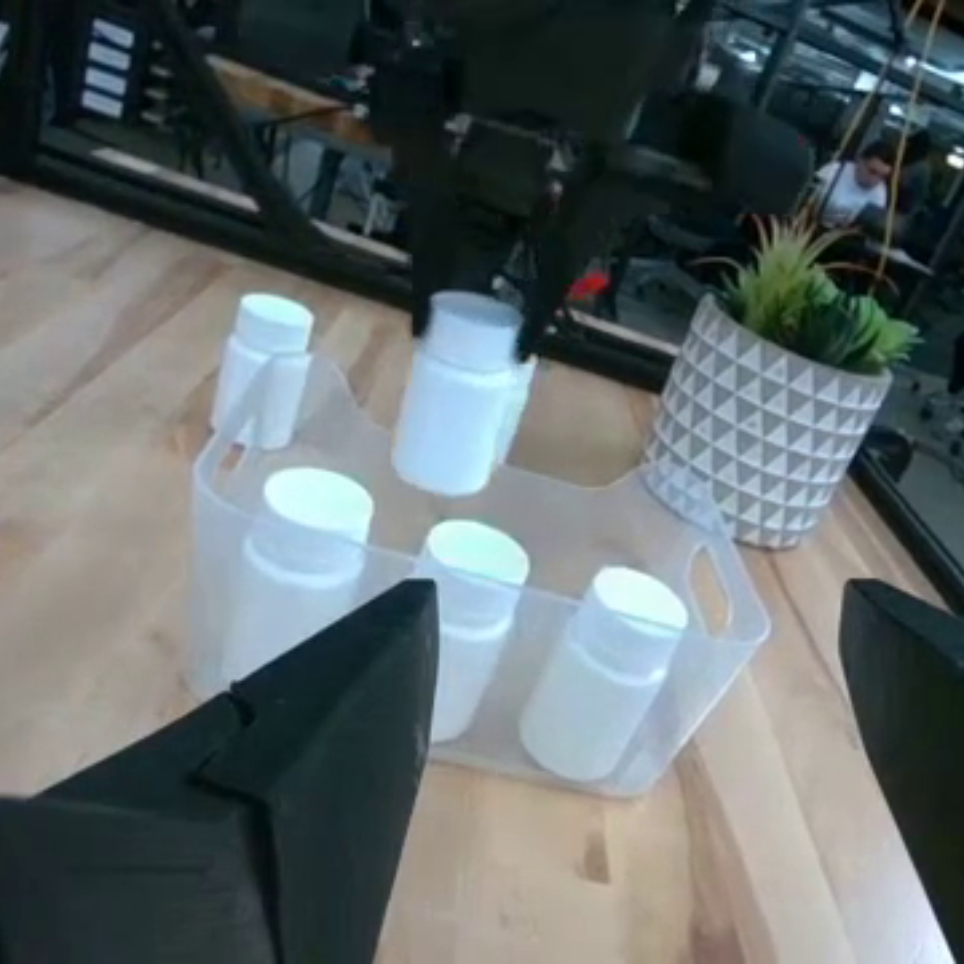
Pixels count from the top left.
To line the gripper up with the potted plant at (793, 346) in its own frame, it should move 12cm to the right and 5cm down.
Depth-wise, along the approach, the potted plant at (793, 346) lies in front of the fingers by 42cm.
